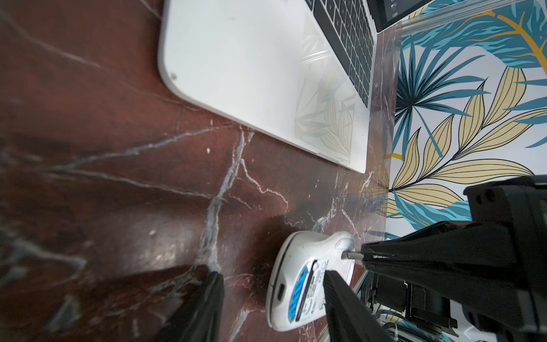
**Question:** What lateral offset separates the point at pixel [352, 254] from the gripper's fingertips, in centimeters?
**Answer:** Around 6.4cm right.

**Question:** How deep is the point at pixel [352, 254] relative to the fingertips, in the gripper's pointing direction, in centimeters?
**Answer:** About 4.7cm along the axis.

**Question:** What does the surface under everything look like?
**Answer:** It is a glossy, dark reddish-brown surface with pale, marble-like veins.

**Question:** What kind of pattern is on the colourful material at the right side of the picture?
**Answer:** It has a pattern of large leaves in blue, teal and yellow on a white background.

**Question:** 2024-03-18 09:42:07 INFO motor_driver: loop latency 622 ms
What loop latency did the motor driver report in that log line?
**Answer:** 622 ms

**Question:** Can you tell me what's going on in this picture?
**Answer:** A black gripper is close to a small white object with a blue marking on a veined reddish-brown surface, with part of a silver laptop and a leafy print nearby.

